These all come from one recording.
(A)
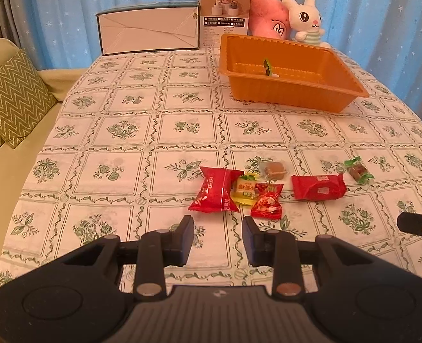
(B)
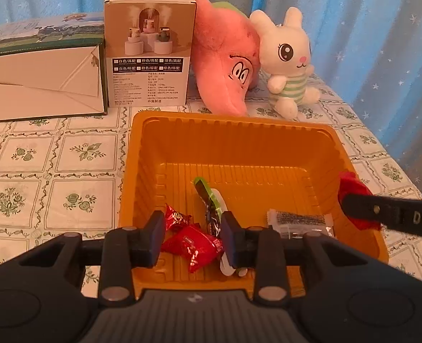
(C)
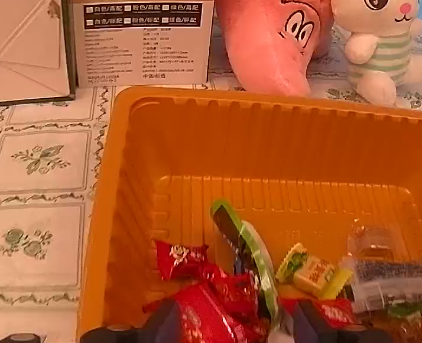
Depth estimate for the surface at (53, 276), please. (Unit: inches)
11.0 inches
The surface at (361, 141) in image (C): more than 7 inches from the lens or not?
yes
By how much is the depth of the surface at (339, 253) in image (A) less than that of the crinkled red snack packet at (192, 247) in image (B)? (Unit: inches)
6.8 inches
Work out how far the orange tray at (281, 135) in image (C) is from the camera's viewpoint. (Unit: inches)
13.0 inches
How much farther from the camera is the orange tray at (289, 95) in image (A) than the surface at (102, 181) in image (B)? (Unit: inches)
2.5 inches
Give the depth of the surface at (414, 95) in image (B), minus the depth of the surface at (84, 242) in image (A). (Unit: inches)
20.6 inches
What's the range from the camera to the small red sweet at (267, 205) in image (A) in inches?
9.9 inches
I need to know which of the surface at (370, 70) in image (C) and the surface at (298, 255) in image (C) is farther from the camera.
the surface at (370, 70) in image (C)
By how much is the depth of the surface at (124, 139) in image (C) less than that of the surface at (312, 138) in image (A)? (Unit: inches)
2.8 inches
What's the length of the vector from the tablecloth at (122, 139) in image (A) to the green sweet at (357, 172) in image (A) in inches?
13.4 inches
